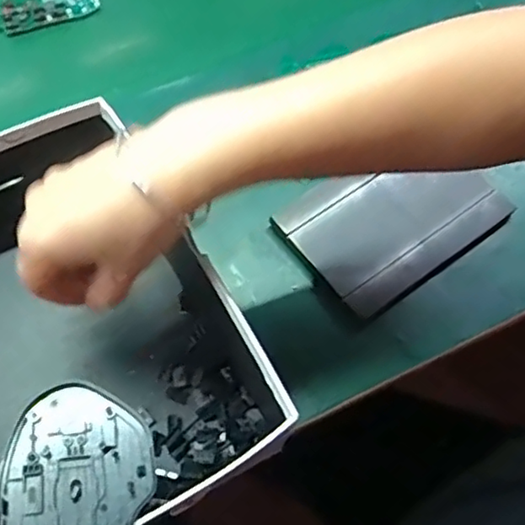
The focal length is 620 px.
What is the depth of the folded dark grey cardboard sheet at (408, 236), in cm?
45.5
